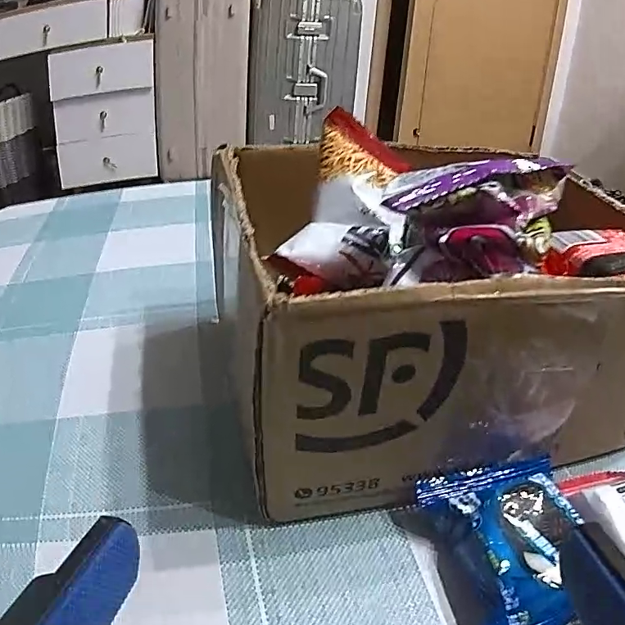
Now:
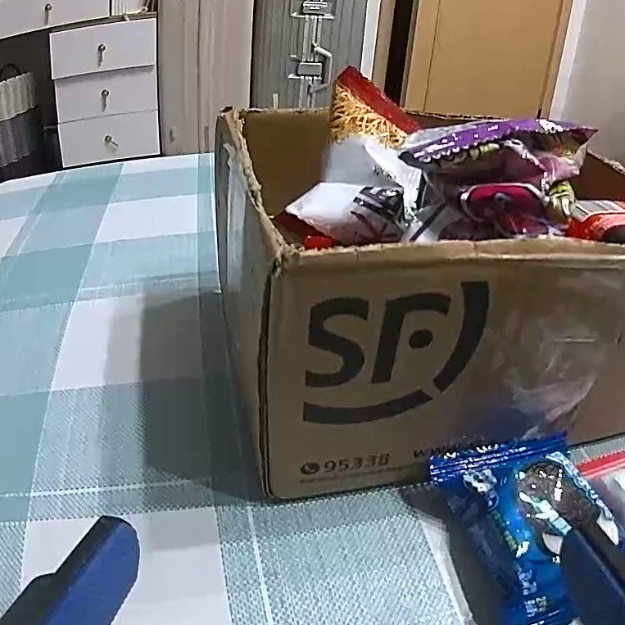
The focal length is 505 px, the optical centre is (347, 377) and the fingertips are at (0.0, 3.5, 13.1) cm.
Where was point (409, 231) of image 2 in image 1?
[393, 272]
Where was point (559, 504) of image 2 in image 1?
[541, 524]
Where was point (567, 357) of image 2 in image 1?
[546, 385]
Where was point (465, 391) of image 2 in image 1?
[449, 419]
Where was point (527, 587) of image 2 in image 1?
[509, 603]
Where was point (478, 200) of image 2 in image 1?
[456, 242]
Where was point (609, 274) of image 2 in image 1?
[583, 307]
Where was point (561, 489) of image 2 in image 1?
[542, 509]
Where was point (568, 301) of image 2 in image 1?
[545, 334]
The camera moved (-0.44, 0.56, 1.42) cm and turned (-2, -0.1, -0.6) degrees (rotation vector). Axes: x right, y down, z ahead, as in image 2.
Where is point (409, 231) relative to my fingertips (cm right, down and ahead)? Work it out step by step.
In image 1: (393, 272)
Lens distortion: too large to triangulate
Estimated depth: about 20.4 cm
Right of the camera: about 2.6 cm
Down from the camera: about -6.1 cm
From the fingertips = (right, down, depth) - fingertips = (2.6, -6.1, 20.4) - (0.0, 3.5, 13.1) = (2.6, -9.6, 7.3) cm
Between the fingers? no
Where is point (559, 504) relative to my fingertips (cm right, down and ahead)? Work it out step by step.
In image 1: (541, 524)
Lens distortion: too large to triangulate
Estimated depth: about 20.5 cm
Right of the camera: about 9.5 cm
Down from the camera: about 5.7 cm
From the fingertips = (right, down, depth) - fingertips = (9.5, 5.7, 20.5) - (0.0, 3.5, 13.1) = (9.5, 2.2, 7.4) cm
Between the fingers? no
